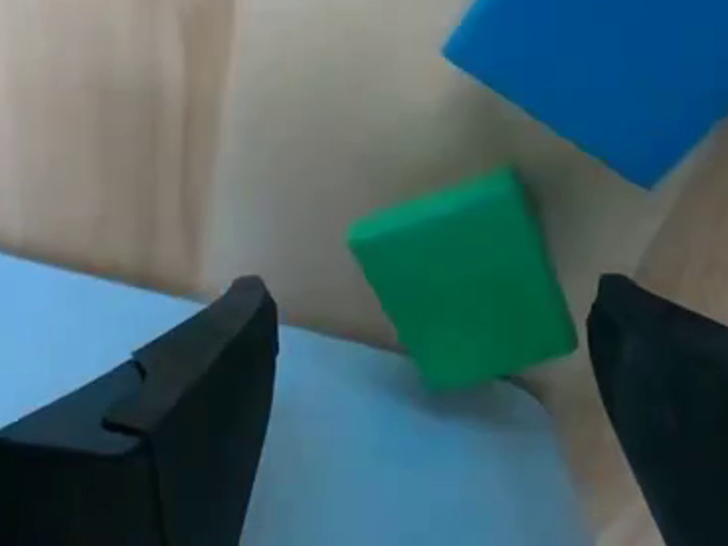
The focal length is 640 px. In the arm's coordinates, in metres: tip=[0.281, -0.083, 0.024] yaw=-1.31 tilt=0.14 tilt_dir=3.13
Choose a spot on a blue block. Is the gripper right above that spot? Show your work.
Blue block: pixel (618, 32)
Where the gripper would land: (430, 291)
Error right in the image: about 0.024 m
Error up in the image: about 0.047 m
Image right, in the arm's axes = (cos(yaw), sin(yaw)) = (cos(-1.31), sin(-1.31)) = (0.258, -0.966)
Image up, in the arm's axes = (-sin(yaw), cos(yaw)) = (0.966, 0.258)
Move = error right * image right + error up * image up = 0.024 * (0.258, -0.966) + 0.047 * (0.966, 0.258) = (0.052, -0.011) m
Goal = tip + move = (0.281, -0.083) + (0.052, -0.011) = (0.333, -0.094) m
Distance to move = sqrt(0.052^2 + (-0.011)^2) = 0.053 m
Lined up (within 0.02 m)? 0.053 >= 0.02, so no
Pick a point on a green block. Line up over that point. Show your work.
Green block: pixel (448, 250)
Where the gripper would land: (430, 291)
Error right in the image: about 0.002 m
Error up in the image: about 0.009 m
Image right, in the arm's axes = (cos(yaw), sin(yaw)) = (cos(-1.31), sin(-1.31)) = (0.258, -0.966)
Image up, in the arm's axes = (-sin(yaw), cos(yaw)) = (0.966, 0.258)
Move = error right * image right + error up * image up = 0.002 * (0.258, -0.966) + 0.009 * (0.966, 0.258) = (0.009, 0.000) m
Goal = tip + move = (0.281, -0.083) + (0.009, 0.000) = (0.290, -0.083) m
Distance to move = sqrt(0.009^2 + 0.000^2) = 0.009 m
Lined up to begin with (within 0.02 m)? 0.009 < 0.02, so yes
